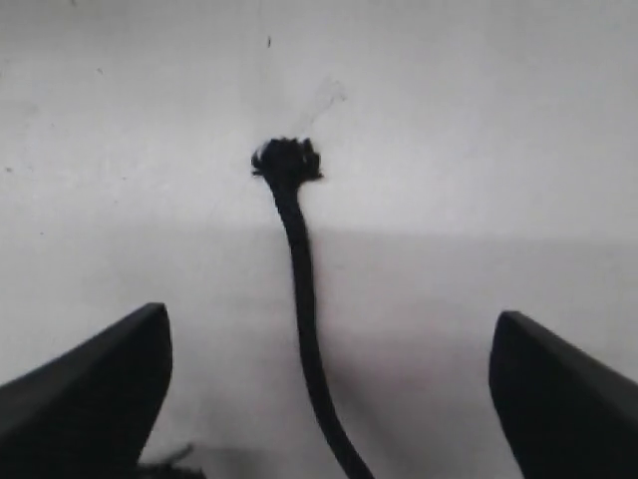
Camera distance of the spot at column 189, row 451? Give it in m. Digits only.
0.178
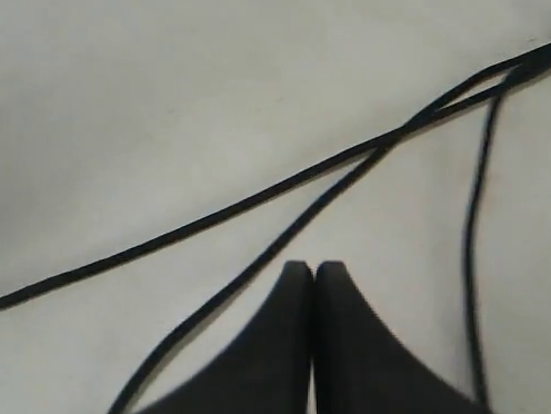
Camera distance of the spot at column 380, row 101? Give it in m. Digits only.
0.391
